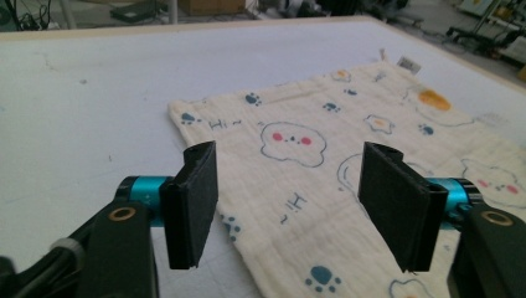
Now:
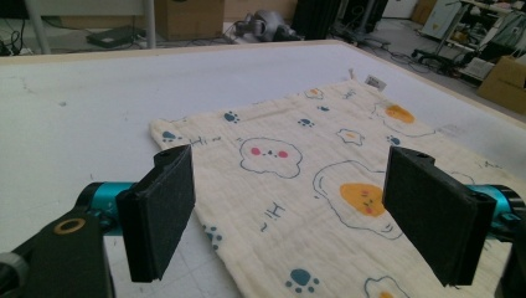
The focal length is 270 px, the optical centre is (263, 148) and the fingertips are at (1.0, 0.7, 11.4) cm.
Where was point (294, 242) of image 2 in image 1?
[315, 237]
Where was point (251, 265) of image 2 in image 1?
[269, 259]
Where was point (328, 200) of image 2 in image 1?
[352, 193]
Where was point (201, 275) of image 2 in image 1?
[218, 266]
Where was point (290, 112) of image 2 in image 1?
[315, 95]
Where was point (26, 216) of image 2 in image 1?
[47, 197]
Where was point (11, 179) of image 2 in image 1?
[34, 158]
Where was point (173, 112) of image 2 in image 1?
[192, 92]
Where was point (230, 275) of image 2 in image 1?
[247, 268]
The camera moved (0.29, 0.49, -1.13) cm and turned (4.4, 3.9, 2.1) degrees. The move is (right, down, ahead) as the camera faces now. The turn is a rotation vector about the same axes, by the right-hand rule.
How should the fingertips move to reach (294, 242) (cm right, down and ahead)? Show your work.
Match in image 1: (315, 237)
Lens distortion: small
With the camera's turn undone = (315, 237) rotated by (-4.4, -3.9, -2.1) degrees = (301, 258)
Parallax in y = 258 - 242 = 16 px
Pixels from centre = 258 - 148 = 110 px
Depth = (focal length × move down - pixels from centre × move ahead) / parallax = (270 × 0.49 - 110 × (-1.13)) / 16 = (132.3 - (-124.3)) / 16 = 256.6 / 16 = 16.0 cm
Right of the camera = (x - centre x) × depth / focal length = (294 - 263) × 16.0 / 270 = 1.8 cm
Down from the camera = (y - centre y) × depth / focal length = (242 - 148) × 16.0 / 270 = 5.6 cm
Offset = (right, down, depth) - fingertips = (1.8, 5.6, 16.0) - (1.0, 0.7, 11.4) = (0.8, 4.9, 4.6) cm
Between the fingers? no
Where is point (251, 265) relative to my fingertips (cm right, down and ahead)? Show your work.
Match in image 1: (269, 259)
Lens distortion: small
With the camera's turn undone = (269, 259) rotated by (-4.4, -3.9, -2.1) degrees = (255, 284)
Parallax in y = 284 - 265 = 19 px
Pixels from centre = 284 - 148 = 136 px
Depth = (focal length × move down - pixels from centre × move ahead) / parallax = (270 × 0.49 - 136 × (-1.13)) / 19 = (132.3 - (-153.68)) / 19 = 285.98 / 19 = 15.1 cm
Right of the camera = (x - centre x) × depth / focal length = (251 - 263) × 15.1 / 270 = -0.7 cm
Down from the camera = (y - centre y) × depth / focal length = (265 - 148) × 15.1 / 270 = 6.5 cm
Offset = (right, down, depth) - fingertips = (-0.7, 6.5, 15.1) - (1.0, 0.7, 11.4) = (-1.7, 5.8, 3.7) cm
Between the fingers? no
